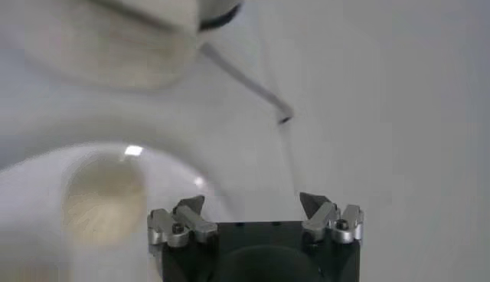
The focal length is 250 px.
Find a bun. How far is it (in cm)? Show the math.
Location: (103, 201)
Edge pixels: (104, 154), (104, 245)
Apparent size = 245 - 154 = 91 px
Actual size ≈ 10.1 cm
Depth = focal length * actual size / apparent size = 250 * 10.1 / 91 = 27.7 cm
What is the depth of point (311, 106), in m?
0.536
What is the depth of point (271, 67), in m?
0.551
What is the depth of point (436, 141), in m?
0.532
